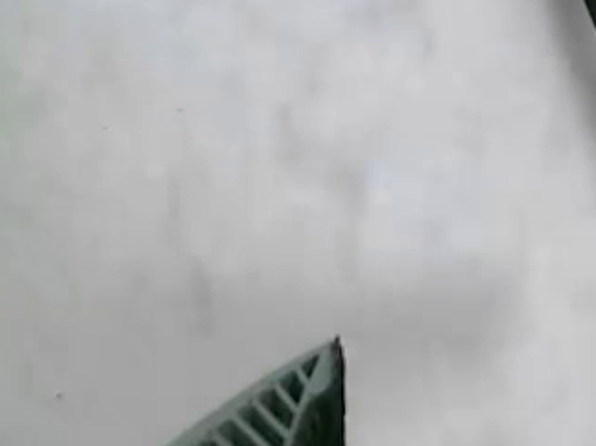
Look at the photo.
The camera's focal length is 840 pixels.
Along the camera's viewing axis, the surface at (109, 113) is 15.1 centimetres out.
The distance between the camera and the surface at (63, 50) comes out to 15.3 centimetres.
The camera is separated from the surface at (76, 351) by 15.4 centimetres.
